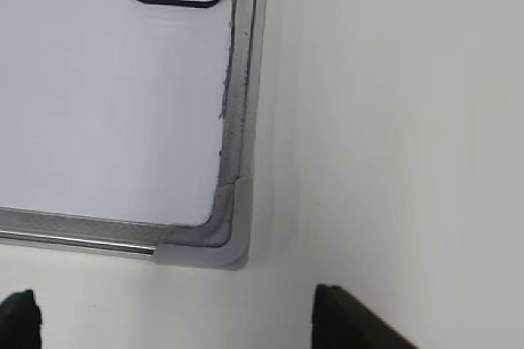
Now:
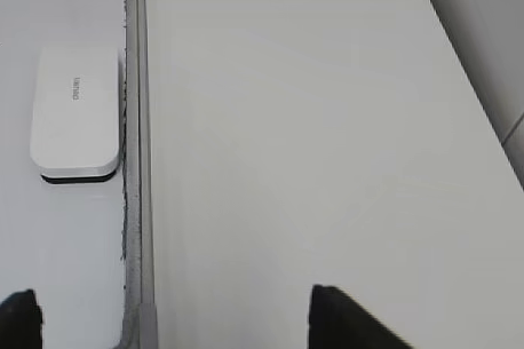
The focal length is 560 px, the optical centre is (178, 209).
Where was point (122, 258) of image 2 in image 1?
[221, 115]
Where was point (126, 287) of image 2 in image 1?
[222, 154]
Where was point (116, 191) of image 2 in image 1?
[221, 22]
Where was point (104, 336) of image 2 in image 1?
[191, 209]
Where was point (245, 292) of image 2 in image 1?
[361, 174]
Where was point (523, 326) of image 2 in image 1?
out of view
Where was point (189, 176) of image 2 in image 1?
[315, 10]
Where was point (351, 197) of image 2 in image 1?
[523, 64]
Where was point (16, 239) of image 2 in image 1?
[97, 74]
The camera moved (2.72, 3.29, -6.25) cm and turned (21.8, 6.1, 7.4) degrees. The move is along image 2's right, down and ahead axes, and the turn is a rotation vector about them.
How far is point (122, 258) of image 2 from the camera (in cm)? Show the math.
In image 1: (221, 115)
Lens distortion: small
Without the rotation = (221, 115) rotated by (-21.8, -6.1, -7.4) degrees = (162, 329)
Parallax in y = 329 - 258 = 71 px
Pixels from centre = 329 - 209 = 120 px
Depth = (focal length * move down - pixels from centre * move ahead) / parallax = (560 * 3.29 - 120 * (-6.25)) / 71 = (1842.4 - (-750)) / 71 = 2592.4 / 71 = 36.5 cm
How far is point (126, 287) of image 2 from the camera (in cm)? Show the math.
In image 1: (222, 154)
Lens distortion: small
Without the rotation = (222, 154) rotated by (-21.8, -6.1, -7.4) degrees = (169, 370)
Parallax in y = 370 - 287 = 83 px
Pixels from centre = 370 - 209 = 161 px
Depth = (focal length * move down - pixels from centre * move ahead) / parallax = (560 * 3.29 - 161 * (-6.25)) / 83 = (1842.4 - (-1006.25)) / 83 = 2848.65 / 83 = 34.3 cm
